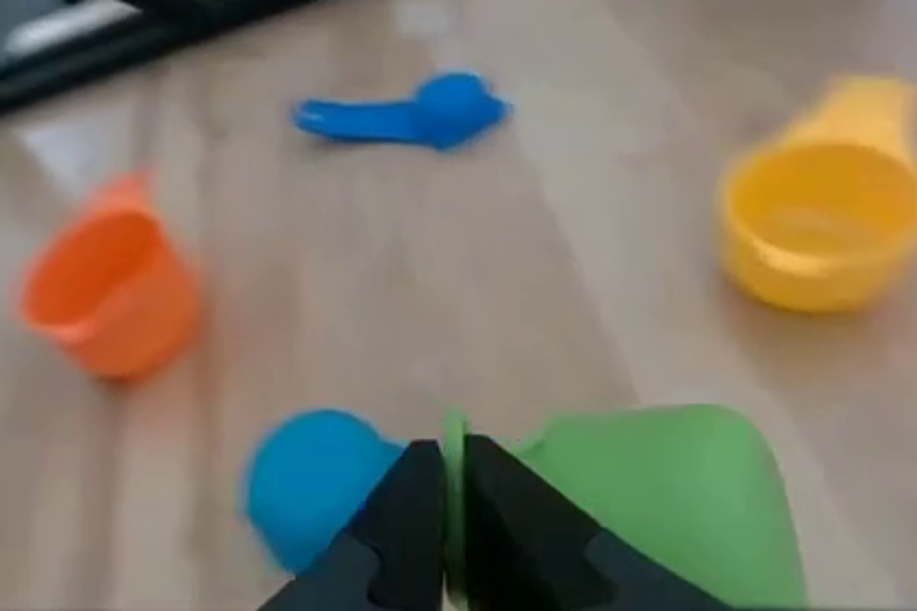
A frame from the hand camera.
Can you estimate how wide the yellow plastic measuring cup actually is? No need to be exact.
About 84 mm, judging by the image.

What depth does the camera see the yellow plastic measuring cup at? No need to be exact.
Roughly 299 mm.

